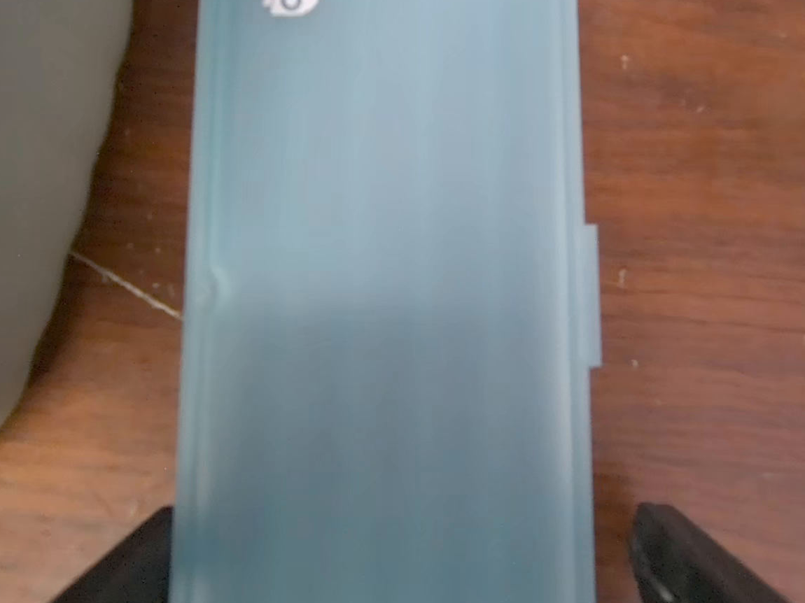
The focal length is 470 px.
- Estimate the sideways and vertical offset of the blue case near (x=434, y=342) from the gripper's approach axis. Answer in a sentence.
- Aligning the claw with the blue case near (x=434, y=342) in gripper coordinates takes 0.3 inches to the right and 1.4 inches up.
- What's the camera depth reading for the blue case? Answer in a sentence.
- The camera depth at the blue case is 3.5 inches.
